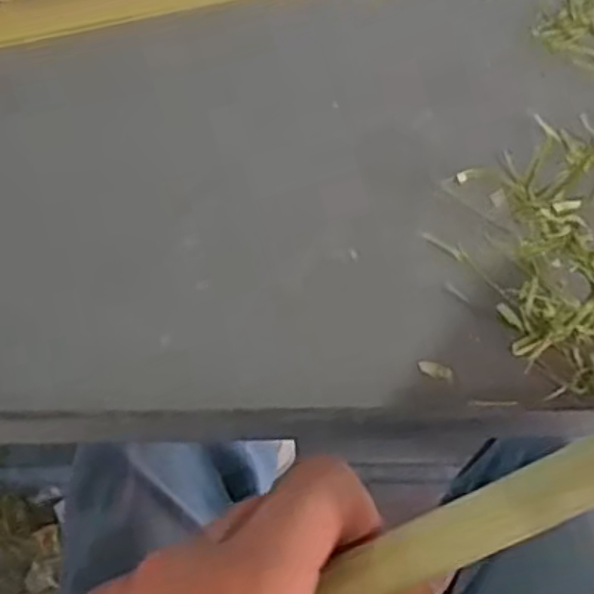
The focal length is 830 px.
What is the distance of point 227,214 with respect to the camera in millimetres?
386

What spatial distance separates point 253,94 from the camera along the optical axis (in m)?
0.432

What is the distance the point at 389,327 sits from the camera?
35.5 cm

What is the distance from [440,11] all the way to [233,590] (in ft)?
1.207

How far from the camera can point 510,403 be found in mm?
333

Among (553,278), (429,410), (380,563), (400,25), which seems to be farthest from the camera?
(400,25)

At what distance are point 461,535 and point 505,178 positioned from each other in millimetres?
219

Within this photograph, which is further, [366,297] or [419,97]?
[419,97]

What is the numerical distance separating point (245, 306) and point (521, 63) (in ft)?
0.718

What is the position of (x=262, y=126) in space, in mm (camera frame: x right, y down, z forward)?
(-18, -87, 420)

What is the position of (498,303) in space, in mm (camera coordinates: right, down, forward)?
(86, 2, 361)

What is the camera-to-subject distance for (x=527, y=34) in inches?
18.34

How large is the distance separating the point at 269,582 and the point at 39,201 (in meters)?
0.237

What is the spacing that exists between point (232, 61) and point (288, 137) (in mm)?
63

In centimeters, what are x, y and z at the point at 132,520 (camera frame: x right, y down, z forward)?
(-11.7, 15.8, 60.3)

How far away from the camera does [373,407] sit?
33.3 centimetres

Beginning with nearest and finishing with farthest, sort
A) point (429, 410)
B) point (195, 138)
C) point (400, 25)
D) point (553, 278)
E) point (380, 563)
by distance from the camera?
1. point (380, 563)
2. point (429, 410)
3. point (553, 278)
4. point (195, 138)
5. point (400, 25)

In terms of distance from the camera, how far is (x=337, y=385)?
33.8 centimetres

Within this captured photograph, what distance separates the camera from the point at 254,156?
1.335ft

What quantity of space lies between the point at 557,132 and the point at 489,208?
0.215 feet

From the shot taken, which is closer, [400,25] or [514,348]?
[514,348]

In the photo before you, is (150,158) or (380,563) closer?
(380,563)

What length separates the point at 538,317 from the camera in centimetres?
35.5
